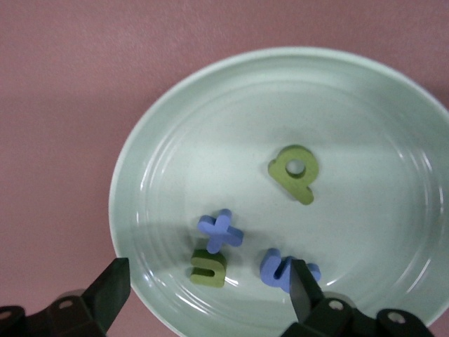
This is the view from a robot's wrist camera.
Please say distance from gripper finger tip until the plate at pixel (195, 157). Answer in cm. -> 7.1 centimetres
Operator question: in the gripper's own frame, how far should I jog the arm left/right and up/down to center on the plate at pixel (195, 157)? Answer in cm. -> left: 0.9 centimetres; up: 7.0 centimetres
